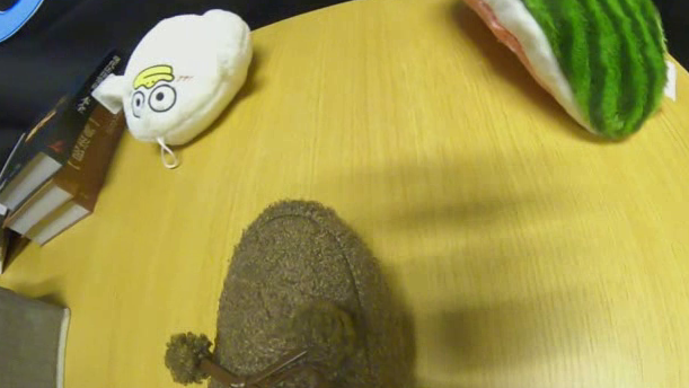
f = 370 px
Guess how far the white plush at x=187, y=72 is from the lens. Somewhere near 13.6in.
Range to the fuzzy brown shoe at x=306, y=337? Maybe 4.6in.
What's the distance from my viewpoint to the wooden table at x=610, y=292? It's about 6.1in away.
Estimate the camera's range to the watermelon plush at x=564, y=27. I'd estimate 6.8in.
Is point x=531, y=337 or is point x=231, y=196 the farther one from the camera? Point x=231, y=196 is the more distant one.
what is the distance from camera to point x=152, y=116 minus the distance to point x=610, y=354 Something like 8.4in.
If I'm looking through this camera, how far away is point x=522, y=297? 6.9in from the camera.
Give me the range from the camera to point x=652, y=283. Estimated at 5.8in.
